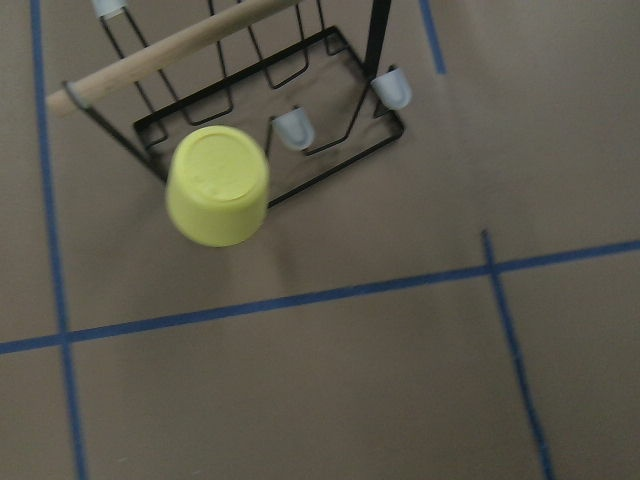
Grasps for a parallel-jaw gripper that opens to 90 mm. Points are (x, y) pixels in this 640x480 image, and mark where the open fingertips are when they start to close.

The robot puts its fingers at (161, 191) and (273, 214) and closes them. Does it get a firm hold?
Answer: Yes

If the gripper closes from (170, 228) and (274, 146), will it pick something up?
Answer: Yes

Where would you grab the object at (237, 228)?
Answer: [[164, 222], [253, 126]]

